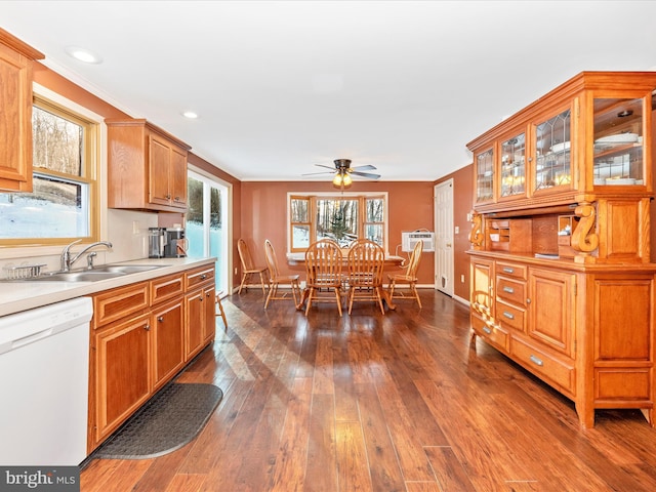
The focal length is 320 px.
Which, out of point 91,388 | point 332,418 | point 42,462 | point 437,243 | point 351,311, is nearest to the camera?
point 42,462

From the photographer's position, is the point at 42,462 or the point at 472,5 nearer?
the point at 42,462

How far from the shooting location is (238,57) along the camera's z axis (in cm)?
211

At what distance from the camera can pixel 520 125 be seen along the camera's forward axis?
2562 millimetres

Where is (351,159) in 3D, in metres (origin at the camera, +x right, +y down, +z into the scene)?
(0.35, -1.30, 4.83)

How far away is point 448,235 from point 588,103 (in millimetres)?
4036

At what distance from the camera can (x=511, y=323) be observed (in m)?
2.58

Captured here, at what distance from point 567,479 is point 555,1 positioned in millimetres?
2274

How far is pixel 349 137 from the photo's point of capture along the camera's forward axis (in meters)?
3.79

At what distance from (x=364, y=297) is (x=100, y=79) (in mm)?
3630

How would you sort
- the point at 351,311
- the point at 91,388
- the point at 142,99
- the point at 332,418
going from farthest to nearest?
the point at 351,311
the point at 142,99
the point at 332,418
the point at 91,388

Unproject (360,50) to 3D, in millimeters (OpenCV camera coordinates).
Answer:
(203, -1227, 2029)

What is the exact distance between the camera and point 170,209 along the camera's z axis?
3.12 metres

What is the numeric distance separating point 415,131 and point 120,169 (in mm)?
2914

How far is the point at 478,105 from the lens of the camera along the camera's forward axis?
2.86 m

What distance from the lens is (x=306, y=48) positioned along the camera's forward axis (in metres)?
2.01

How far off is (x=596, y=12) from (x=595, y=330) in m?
1.73

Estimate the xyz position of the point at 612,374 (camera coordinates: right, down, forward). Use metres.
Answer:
(1.67, 0.75, 1.89)

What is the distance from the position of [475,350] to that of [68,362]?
3.06m

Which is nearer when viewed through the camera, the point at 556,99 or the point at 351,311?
the point at 556,99

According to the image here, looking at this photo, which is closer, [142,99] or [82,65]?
[82,65]

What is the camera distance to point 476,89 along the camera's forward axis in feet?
8.41

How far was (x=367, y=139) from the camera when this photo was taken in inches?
153
